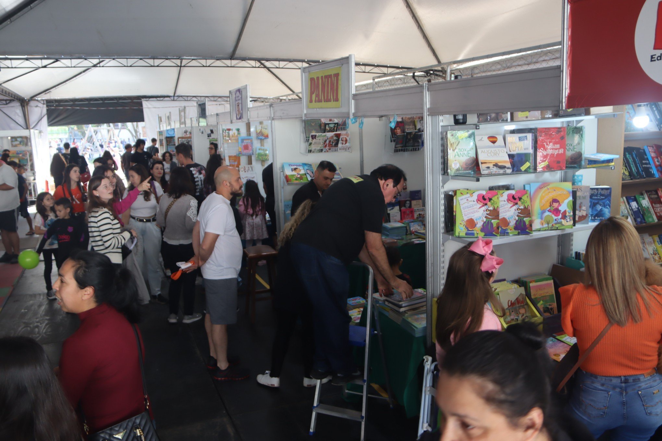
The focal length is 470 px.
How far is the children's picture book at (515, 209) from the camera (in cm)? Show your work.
Edges: (515, 190), (515, 234)
Physical size ≈ 25.0 cm
Size in pixels = 234 - 190 = 44 px
Distance from the camera = focal length · physical size / size in pixels = 470 · 25.0 / 44 = 267.0 cm
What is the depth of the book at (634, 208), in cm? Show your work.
Edges: (630, 195), (639, 224)
Physical size ≈ 23.3 cm
Size in pixels = √((639 - 630)² + (224 - 195)²) = 30 px
Distance from the camera = focal length · physical size / size in pixels = 470 · 23.3 / 30 = 365.0 cm
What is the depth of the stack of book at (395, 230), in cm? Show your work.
Edges: (382, 229), (406, 229)
Physical size ≈ 24.1 cm
Size in pixels = 406 - 382 = 24 px
Distance from the camera = focal length · physical size / size in pixels = 470 · 24.1 / 24 = 472.0 cm
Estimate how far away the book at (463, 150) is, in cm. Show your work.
Edges: (461, 130), (462, 175)
Physical size ≈ 24.8 cm
Size in pixels = √((462 - 461)² + (175 - 130)²) = 45 px
Distance from the camera = focal length · physical size / size in pixels = 470 · 24.8 / 45 = 259.0 cm
